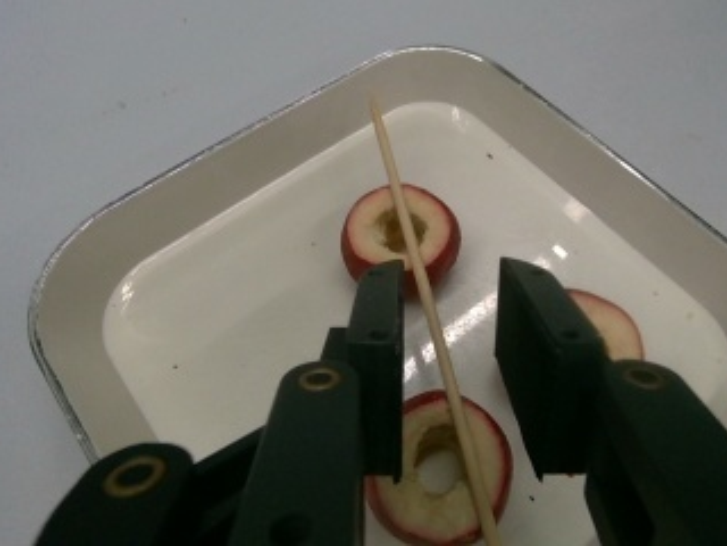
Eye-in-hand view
**Question:** How far away does the white tray @ (80, 283) sit from the point where this was shot? Answer in millimeters. Answer in JSON.
**Answer:** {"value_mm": 133}

**Question:** What's the depth to the thin wooden skewer @ (421, 274)? Answer in millimeters. Answer in JSON.
**Answer:** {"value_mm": 116}

**Question:** Estimate the distance that separates point (19, 139) and point (355, 356). Answer in millimeters. Answer in JSON.
**Answer:** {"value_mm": 162}

**Question:** Between point (457, 513) and point (19, 139), what's closest to the camera? Answer in JSON.
**Answer:** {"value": "point (457, 513)"}

**Question:** Report the depth value at point (305, 278). Answer in millimeters. Answer in JSON.
**Answer:** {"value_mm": 141}

**Question:** What is the distance between the thin wooden skewer @ (421, 274) and the white tray @ (80, 283), measured point to point? Answer in millimeters. Answer in JSON.
**Answer:** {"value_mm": 88}

**Question:** Need depth of point (723, 110) from the camera. Answer in millimeters. Answer in JSON.
**Answer:** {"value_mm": 169}

**Question:** Determine whether point (223, 60) is positioned at a distance of less than 92 millimeters from the camera. Answer in JSON.
**Answer:** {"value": false}

